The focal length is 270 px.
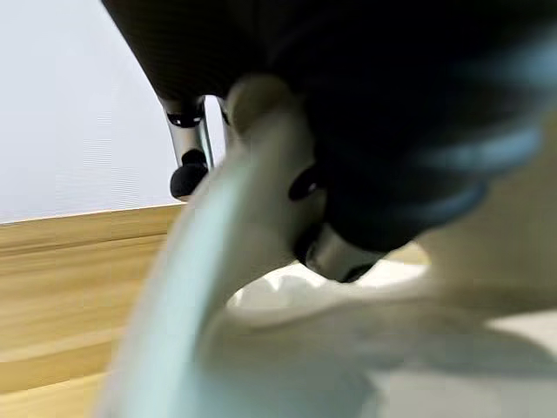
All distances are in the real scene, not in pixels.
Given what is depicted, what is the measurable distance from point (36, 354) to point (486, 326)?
0.173 m

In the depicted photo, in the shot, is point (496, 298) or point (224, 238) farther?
point (496, 298)

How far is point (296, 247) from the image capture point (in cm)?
9.0

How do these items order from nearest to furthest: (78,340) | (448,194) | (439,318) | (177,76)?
(448,194), (177,76), (78,340), (439,318)

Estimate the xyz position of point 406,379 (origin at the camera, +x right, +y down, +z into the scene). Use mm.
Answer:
(44, 56, 99)

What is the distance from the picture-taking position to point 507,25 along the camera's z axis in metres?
0.028

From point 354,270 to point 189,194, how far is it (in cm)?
8.0

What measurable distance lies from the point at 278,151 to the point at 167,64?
34 millimetres

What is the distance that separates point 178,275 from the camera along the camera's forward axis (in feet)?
0.228

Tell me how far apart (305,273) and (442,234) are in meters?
0.074

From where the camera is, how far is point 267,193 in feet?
0.233

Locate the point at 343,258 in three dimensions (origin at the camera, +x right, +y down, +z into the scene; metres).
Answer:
(0.015, 0.009, 0.069)

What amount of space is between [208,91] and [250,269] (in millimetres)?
55

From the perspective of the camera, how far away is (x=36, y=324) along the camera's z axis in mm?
95

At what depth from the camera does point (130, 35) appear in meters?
0.063

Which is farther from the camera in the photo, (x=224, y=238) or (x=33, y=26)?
(x=33, y=26)

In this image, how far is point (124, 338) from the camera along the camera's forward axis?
10.0 centimetres

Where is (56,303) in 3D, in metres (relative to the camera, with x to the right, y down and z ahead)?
(-0.086, 0.030, 0.102)

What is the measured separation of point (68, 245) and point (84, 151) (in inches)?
2.00

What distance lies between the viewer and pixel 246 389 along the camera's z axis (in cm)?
7.5

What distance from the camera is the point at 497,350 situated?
109mm

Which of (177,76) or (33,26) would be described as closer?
(177,76)

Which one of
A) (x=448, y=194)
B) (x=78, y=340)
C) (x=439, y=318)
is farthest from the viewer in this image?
(x=439, y=318)
